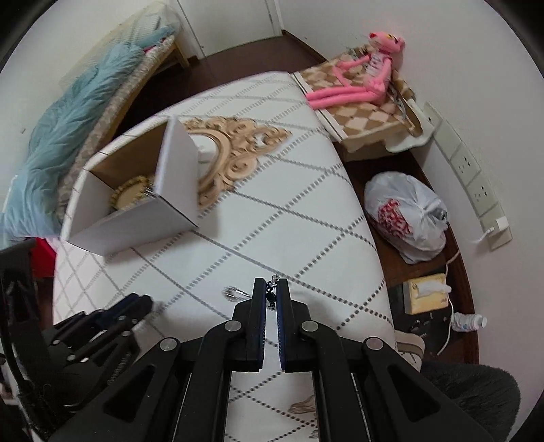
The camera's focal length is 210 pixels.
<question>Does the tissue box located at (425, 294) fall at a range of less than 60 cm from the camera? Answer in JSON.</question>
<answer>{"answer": true}</answer>
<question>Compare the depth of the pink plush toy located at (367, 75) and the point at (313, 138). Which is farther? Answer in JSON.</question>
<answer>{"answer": "pink plush toy located at (367, 75)"}</answer>
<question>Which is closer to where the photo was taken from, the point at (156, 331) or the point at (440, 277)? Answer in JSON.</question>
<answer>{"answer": "point at (156, 331)"}</answer>
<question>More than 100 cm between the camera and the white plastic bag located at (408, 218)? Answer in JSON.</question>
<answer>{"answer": false}</answer>
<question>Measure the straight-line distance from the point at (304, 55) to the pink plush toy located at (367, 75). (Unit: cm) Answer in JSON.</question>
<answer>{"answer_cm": 109.9}</answer>
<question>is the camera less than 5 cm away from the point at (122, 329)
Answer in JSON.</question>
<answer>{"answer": false}</answer>
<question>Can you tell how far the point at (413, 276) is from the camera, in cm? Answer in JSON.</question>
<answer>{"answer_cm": 50.9}</answer>
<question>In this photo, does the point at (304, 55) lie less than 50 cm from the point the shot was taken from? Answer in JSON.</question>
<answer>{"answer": false}</answer>
